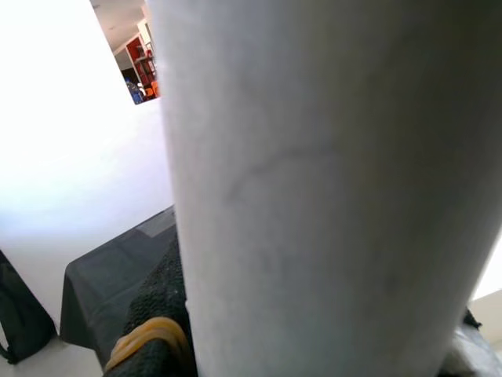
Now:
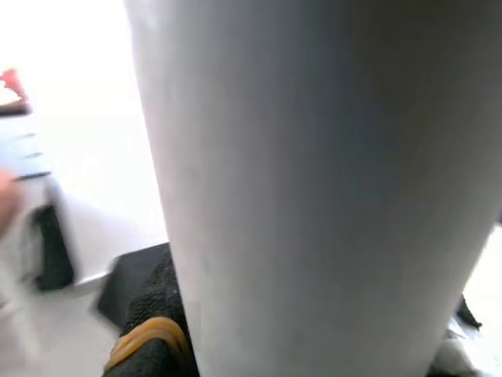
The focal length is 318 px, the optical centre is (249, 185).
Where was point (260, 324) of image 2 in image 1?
out of view
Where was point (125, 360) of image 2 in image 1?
on the gripper
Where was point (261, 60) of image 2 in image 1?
out of view
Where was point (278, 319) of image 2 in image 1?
out of view
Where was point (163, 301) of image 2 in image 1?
on the gripper
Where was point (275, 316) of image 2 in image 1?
out of view
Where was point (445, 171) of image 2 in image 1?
out of view
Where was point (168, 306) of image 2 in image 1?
on the gripper
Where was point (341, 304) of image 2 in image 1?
out of view
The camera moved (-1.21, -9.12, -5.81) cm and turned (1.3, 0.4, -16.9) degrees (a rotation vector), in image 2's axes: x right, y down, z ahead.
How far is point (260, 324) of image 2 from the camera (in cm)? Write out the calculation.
Match in image 1: out of view, so can't triangulate
Depth by eye: about 6.2 cm
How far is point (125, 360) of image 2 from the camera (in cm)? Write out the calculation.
Match in image 1: it moves with the camera, so can't triangulate
Depth by eye: about 6.1 cm
